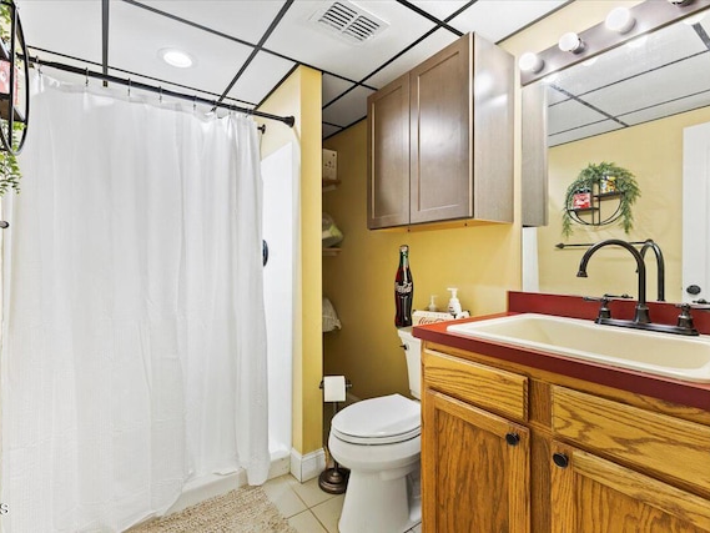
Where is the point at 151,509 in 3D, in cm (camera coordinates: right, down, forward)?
(-89, 106, 154)

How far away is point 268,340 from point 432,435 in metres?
1.21

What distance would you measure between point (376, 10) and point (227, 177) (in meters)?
0.98

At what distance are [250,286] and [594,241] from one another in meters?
1.53

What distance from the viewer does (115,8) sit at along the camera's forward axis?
1407mm

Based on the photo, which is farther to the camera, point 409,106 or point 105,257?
point 409,106

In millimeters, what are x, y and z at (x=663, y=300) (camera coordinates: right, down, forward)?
(1044, 114, 1262)

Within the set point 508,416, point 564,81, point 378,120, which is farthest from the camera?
point 378,120

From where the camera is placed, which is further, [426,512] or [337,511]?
[337,511]

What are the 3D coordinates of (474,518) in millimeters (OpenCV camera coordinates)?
(370, 785, 1134)

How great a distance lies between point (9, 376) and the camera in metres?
1.25

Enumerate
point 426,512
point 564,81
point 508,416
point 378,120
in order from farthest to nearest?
point 378,120, point 564,81, point 426,512, point 508,416

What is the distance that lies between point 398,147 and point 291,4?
0.80 metres

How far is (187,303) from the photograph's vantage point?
1.65 meters

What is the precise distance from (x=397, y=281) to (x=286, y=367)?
803mm

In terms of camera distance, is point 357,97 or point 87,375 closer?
point 87,375

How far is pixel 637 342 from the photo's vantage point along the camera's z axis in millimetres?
1181

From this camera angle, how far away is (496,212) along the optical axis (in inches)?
62.7

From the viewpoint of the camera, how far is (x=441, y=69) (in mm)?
1646

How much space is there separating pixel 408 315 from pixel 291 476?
1.09 meters

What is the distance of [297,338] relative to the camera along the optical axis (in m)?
1.95

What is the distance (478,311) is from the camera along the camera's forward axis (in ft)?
6.01

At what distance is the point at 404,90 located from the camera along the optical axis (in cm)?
185
